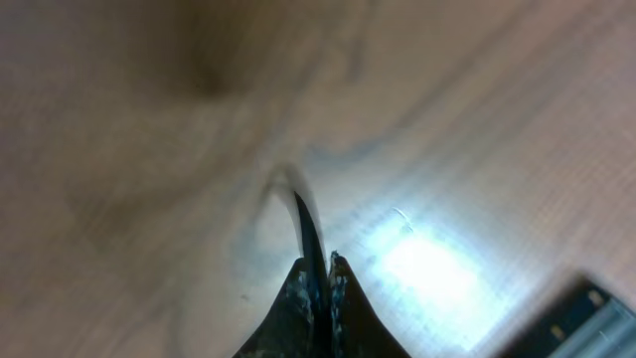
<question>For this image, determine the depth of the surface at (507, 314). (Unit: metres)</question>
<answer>0.217 metres</answer>
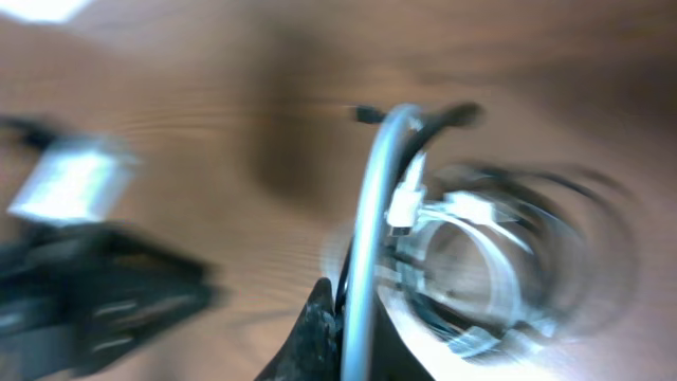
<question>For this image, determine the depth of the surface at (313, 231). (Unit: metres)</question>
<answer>0.308 metres</answer>
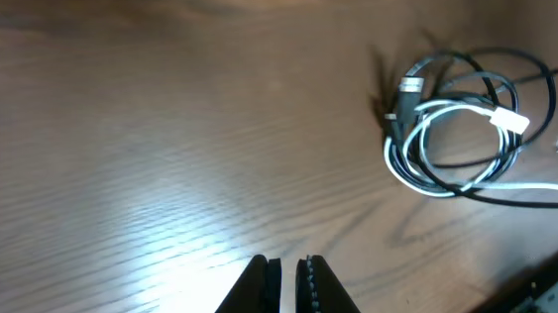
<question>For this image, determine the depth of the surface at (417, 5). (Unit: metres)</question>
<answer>0.284 metres</answer>
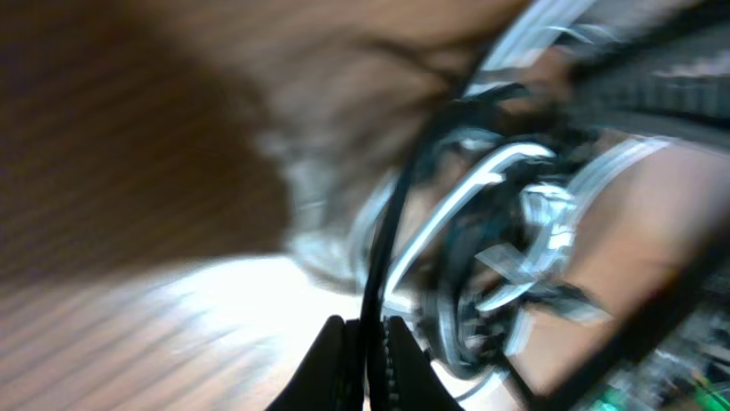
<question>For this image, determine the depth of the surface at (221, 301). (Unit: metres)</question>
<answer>0.107 metres</answer>
